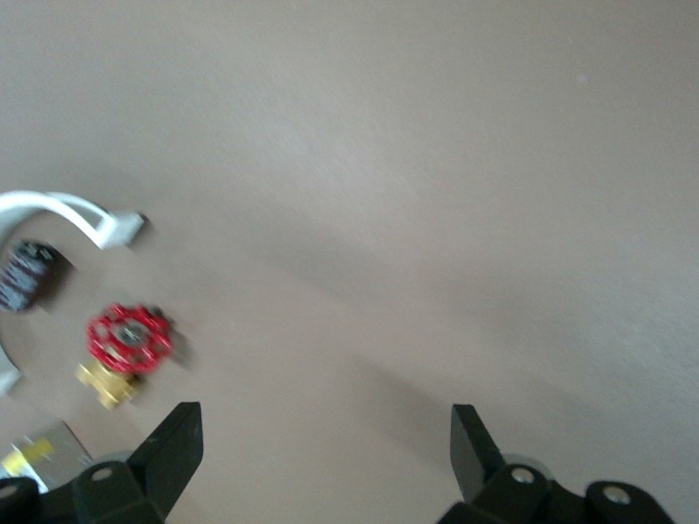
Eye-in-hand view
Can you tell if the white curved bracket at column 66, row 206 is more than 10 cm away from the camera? yes
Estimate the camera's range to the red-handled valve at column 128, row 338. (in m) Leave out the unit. 0.272
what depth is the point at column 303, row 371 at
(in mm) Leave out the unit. 283
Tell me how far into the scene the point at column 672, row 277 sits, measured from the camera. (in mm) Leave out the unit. 230
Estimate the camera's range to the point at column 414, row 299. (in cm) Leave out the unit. 26.2
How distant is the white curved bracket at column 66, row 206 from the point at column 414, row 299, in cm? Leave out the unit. 23.9
